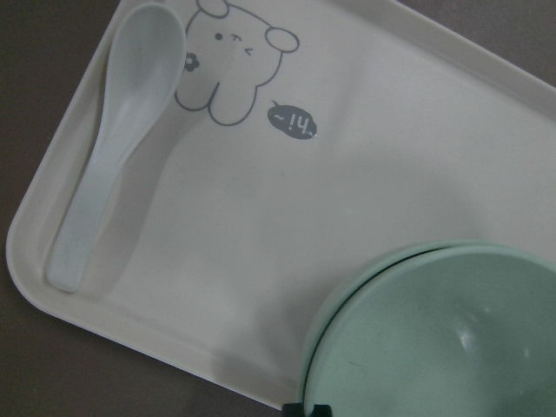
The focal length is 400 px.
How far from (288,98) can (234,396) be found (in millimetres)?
164

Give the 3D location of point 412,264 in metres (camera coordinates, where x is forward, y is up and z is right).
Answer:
(0.176, -0.023, 0.058)

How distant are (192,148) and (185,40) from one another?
0.175ft

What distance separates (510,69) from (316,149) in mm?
118

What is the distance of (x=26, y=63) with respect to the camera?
0.677 ft

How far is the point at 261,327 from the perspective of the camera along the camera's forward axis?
0.219 metres

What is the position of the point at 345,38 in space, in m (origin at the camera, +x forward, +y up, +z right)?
(0.224, 0.095, 0.037)

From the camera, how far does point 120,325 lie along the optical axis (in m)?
0.208

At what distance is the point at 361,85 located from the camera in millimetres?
225

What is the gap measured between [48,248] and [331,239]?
14.7cm

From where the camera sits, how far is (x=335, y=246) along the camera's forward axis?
0.224 metres

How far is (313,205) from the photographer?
222 mm

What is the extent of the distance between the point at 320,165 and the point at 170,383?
0.142 meters

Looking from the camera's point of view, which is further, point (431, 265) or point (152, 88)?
point (152, 88)

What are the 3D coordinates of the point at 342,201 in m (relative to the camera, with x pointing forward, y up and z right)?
(0.224, 0.005, 0.036)

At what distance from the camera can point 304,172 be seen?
0.222 m

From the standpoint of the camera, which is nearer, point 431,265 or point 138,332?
point 431,265

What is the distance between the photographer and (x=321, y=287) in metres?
0.223

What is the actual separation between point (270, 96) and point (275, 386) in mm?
157

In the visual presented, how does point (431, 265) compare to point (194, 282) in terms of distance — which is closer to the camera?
point (431, 265)

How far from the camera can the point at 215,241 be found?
216 millimetres
